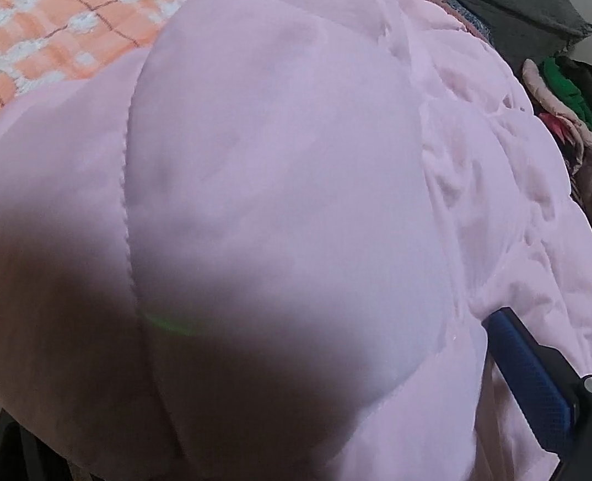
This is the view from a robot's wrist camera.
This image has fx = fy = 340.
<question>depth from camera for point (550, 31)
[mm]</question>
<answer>1129</answer>
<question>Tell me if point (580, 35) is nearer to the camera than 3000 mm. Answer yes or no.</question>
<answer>Yes</answer>
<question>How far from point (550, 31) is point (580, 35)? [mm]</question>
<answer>211</answer>
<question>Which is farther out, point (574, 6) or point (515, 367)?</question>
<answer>point (574, 6)</answer>
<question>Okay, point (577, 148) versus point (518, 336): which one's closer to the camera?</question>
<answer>point (518, 336)</answer>
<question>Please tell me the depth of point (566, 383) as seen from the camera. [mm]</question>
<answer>63</answer>
